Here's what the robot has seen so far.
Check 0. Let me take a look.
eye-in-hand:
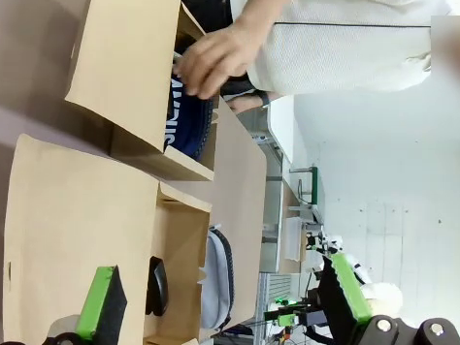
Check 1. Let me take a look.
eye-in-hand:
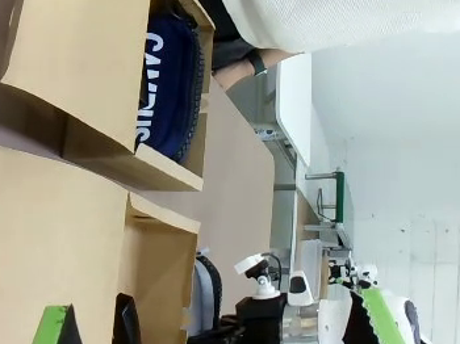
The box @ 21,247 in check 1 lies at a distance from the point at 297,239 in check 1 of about seventy-six inches.
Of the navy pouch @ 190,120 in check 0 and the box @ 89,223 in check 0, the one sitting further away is the navy pouch.
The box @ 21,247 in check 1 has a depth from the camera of twelve inches.
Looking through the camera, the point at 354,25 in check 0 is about twenty-nine inches away.
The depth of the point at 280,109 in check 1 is fifty-nine inches.
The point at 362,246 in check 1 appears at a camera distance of one hundred thirty-four inches.
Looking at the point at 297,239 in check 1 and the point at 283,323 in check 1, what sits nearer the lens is the point at 283,323 in check 1.
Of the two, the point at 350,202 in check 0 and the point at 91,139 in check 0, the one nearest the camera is the point at 91,139 in check 0.
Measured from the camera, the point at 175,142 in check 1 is twenty-three inches away.
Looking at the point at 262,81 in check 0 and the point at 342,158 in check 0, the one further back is the point at 342,158 in check 0.
